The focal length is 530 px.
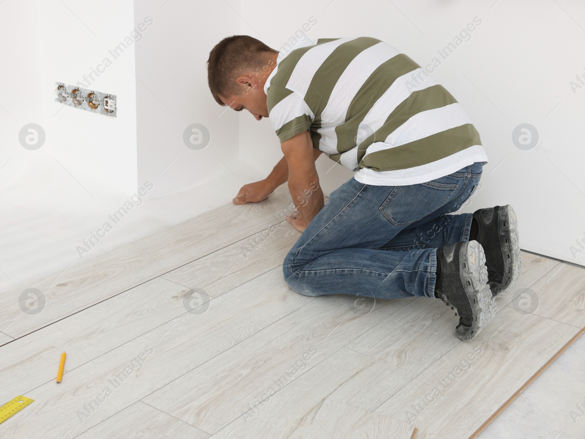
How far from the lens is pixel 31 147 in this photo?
75.4 inches

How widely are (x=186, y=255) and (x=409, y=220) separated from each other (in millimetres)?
646

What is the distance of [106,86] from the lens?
1.76 metres

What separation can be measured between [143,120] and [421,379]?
1.20 m

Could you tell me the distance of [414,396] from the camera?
102cm

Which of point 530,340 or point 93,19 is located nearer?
point 530,340

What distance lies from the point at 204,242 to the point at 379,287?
61 cm

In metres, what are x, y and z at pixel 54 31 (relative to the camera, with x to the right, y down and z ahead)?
(-0.82, -0.64, 1.81)

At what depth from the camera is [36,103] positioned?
1.89 metres

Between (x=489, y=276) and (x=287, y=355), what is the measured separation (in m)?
0.53

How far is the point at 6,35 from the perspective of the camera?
174 centimetres

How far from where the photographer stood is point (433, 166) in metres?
1.16

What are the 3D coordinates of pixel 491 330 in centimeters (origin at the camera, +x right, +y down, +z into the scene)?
(46, 26, 124)

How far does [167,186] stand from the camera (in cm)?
190

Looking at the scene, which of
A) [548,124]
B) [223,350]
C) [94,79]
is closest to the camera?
[223,350]

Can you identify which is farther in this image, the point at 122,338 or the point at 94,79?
the point at 94,79

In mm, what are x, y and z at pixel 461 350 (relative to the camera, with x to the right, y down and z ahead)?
(367, 284, 1159)

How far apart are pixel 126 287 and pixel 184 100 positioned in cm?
79

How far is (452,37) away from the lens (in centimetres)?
156

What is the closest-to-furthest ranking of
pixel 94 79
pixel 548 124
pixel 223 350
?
pixel 223 350 < pixel 548 124 < pixel 94 79

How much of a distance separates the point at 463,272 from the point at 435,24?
2.77 feet

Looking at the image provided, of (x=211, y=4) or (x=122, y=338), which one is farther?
(x=211, y=4)

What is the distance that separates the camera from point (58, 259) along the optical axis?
58.0 inches
